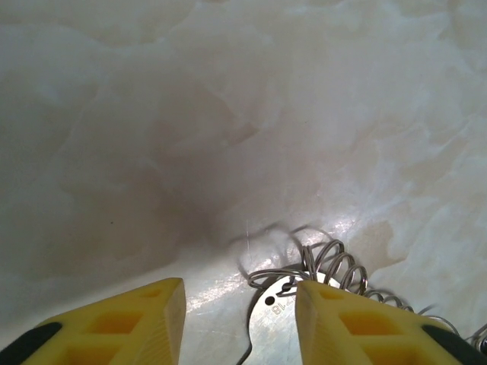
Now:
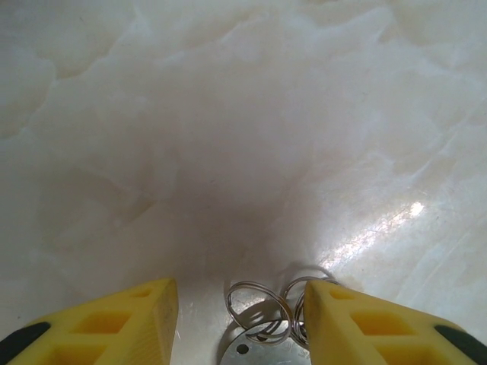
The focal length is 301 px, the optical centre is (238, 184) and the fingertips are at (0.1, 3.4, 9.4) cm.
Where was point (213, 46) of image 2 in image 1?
[328, 9]
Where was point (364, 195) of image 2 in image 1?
[407, 156]
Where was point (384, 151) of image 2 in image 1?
[426, 124]
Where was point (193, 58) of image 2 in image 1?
[313, 14]
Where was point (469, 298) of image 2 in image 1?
[458, 252]
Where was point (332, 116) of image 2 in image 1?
[398, 88]
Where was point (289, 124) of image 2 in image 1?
[369, 88]
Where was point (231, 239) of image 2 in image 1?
[311, 175]
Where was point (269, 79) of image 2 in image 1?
[363, 47]
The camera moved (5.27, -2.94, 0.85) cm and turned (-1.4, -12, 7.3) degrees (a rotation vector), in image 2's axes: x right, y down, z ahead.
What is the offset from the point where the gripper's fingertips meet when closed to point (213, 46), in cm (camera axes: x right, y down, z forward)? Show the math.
In image 1: (328, 9)
Lens distortion: small
With the camera's turn undone = (328, 9) rotated by (1.4, 12, -7.3) degrees = (377, -32)
Disparity in x = 377 - 213 = 164 px
Pixels from centre = 377 - 238 = 139 px
Depth = (focal length * move right - pixels from centre * move ahead) / disparity = (301 * 5.27 - 139 * 0.85) / 164 = (1586.27 - 118.15) / 164 = 1468.12 / 164 = 9.0 cm
Right of the camera = (x - centre x) * depth / focal length = (213 - 238) * 9.0 / 301 = -0.7 cm
Down from the camera = (y - centre y) * depth / focal length = (46 - 184) * 9.0 / 301 = -4.1 cm
From the fingertips = (right, down, depth) - fingertips = (-0.7, -4.1, 9.0) - (0.1, 3.4, 9.4) = (-0.8, -7.5, -0.4) cm
Would closing now pinch that exact spot? no
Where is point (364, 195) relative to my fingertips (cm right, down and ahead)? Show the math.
In image 1: (407, 156)
Lens distortion: small
With the camera's turn undone = (407, 156) rotated by (1.4, 12, -7.3) degrees = (497, 114)
Disparity in x = 497 - 364 = 133 px
Pixels from centre = 497 - 238 = 259 px
Depth = (focal length * move right - pixels from centre * move ahead) / disparity = (301 * 5.27 - 259 * 0.85) / 133 = (1586.27 - 220.15) / 133 = 1366.12 / 133 = 10.3 cm
Right of the camera = (x - centre x) * depth / focal length = (364 - 238) * 10.3 / 301 = 4.3 cm
Down from the camera = (y - centre y) * depth / focal length = (195 - 184) * 10.3 / 301 = 0.4 cm
From the fingertips = (right, down, depth) - fingertips = (4.3, 0.4, 10.3) - (0.1, 3.4, 9.4) = (4.2, -3.0, 0.9) cm
Would closing now pinch that exact spot? no
